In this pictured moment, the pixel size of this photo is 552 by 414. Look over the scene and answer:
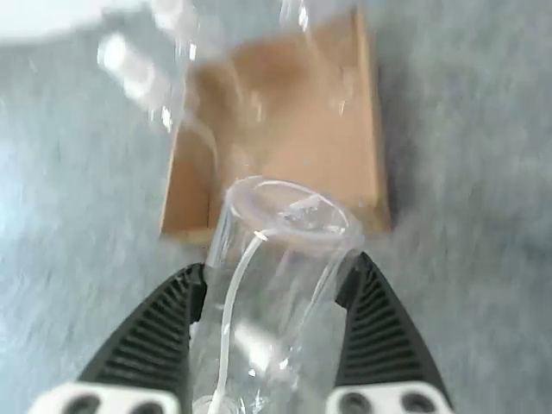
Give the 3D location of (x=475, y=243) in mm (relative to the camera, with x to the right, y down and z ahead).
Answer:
(121, 23, 247)

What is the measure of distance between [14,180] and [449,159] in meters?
0.513

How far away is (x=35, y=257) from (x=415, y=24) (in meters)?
0.441

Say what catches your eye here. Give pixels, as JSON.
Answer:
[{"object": "clear bottle", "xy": [285, 216]}]

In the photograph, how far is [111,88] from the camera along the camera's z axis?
491 millimetres

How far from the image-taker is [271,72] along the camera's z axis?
13.95 inches

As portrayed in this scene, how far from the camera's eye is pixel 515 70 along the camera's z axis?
0.282 metres

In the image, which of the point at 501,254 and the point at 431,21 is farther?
the point at 431,21

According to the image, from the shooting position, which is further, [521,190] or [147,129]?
[147,129]

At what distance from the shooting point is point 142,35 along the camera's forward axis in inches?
19.91

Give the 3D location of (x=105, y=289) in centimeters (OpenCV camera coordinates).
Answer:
(-16.5, 7.5, 36.0)

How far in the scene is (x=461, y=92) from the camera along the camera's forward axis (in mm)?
293

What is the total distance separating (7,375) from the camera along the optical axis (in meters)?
0.365

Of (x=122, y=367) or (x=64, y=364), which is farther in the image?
(x=64, y=364)

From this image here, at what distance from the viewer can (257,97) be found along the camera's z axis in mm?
366

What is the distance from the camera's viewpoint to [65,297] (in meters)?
0.377

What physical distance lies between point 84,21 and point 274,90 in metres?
0.368

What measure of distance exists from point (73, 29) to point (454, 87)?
1.828ft
